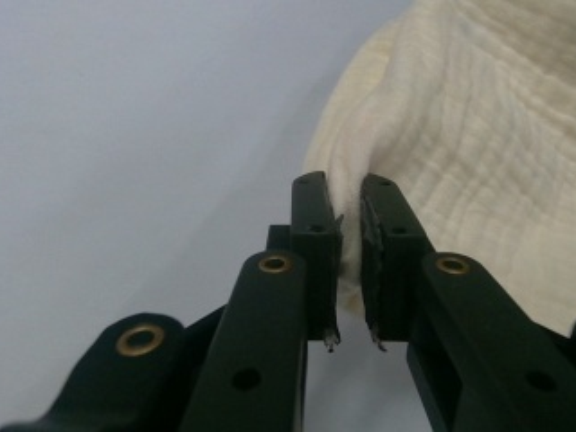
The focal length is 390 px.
Guess how far pixel (x=175, y=207) is from the lens.
0.167 m
Give the depth of pixel (x=233, y=36) relative to the camera.
0.223 m
Which of these is closer to the viewer: pixel (x=89, y=35) or pixel (x=26, y=227)?
pixel (x=26, y=227)
